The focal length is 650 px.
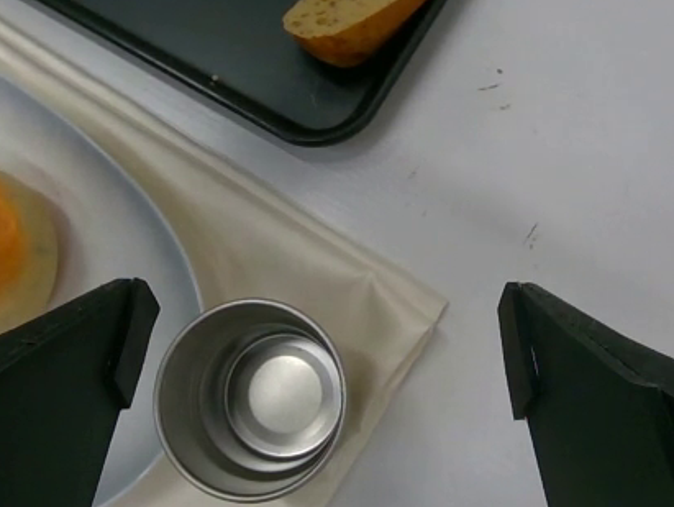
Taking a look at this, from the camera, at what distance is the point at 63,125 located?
33.7cm

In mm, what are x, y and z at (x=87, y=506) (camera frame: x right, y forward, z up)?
(-49, 129, -49)

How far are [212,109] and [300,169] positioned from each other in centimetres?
6.5

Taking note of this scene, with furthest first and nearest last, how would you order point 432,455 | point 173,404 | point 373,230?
point 373,230, point 432,455, point 173,404

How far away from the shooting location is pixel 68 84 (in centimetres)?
37.1

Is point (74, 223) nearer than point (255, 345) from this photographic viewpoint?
No

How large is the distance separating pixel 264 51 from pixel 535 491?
275 millimetres

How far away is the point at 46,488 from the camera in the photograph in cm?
11.1

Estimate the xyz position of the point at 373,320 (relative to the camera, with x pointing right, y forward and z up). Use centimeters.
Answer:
(1.8, 32.4, -3.3)

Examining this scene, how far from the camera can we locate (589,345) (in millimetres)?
103

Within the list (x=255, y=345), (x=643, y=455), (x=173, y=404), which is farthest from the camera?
(x=255, y=345)

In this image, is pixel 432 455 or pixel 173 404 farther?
pixel 432 455

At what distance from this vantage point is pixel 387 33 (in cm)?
33.4

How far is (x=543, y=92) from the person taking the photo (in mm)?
346

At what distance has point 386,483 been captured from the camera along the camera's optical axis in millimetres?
323

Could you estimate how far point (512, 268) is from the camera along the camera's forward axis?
1.093ft

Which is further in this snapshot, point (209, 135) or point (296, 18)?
point (209, 135)

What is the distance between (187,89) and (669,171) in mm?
270

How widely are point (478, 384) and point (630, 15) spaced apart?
0.723 feet

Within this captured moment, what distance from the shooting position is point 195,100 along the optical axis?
14.53 inches

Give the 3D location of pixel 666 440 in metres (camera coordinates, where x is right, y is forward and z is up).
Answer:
(0.038, 0.074, -0.022)

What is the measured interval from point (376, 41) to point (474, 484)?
22.9 centimetres

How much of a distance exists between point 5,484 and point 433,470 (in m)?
0.253
